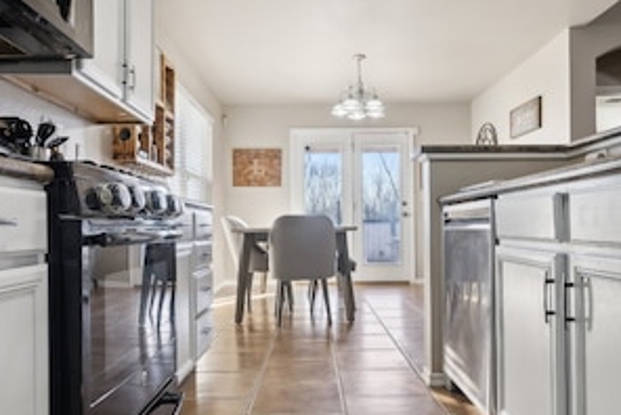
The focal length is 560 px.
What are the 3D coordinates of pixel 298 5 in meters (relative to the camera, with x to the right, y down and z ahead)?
(-0.08, -1.49, 4.24)

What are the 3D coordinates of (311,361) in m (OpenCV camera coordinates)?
(0.01, 0.86, 3.07)

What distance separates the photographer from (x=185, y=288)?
7.98 feet

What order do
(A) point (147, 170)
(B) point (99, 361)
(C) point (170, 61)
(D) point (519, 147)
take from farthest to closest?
1. (C) point (170, 61)
2. (A) point (147, 170)
3. (D) point (519, 147)
4. (B) point (99, 361)

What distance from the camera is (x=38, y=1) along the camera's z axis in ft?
5.17

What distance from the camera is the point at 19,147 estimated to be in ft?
5.59

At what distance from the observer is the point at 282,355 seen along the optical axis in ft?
10.6

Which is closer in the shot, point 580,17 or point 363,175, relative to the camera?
point 580,17

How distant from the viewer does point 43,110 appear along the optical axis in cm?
236

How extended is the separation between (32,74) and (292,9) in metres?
2.68

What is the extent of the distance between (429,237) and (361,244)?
5094 millimetres

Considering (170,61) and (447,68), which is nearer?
(170,61)

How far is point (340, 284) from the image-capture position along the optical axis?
466 centimetres

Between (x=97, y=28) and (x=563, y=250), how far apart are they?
1827 mm

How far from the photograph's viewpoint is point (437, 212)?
261 centimetres

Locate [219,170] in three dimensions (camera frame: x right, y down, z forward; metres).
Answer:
(-1.17, -0.46, 7.29)

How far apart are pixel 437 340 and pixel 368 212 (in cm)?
515

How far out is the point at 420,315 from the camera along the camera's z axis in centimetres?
472

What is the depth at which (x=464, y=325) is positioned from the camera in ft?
7.15

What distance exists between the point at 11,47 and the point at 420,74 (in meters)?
5.07

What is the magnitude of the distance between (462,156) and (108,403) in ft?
6.22

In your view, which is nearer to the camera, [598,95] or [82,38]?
[82,38]

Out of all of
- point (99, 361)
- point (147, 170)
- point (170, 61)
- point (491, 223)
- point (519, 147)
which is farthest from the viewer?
point (170, 61)
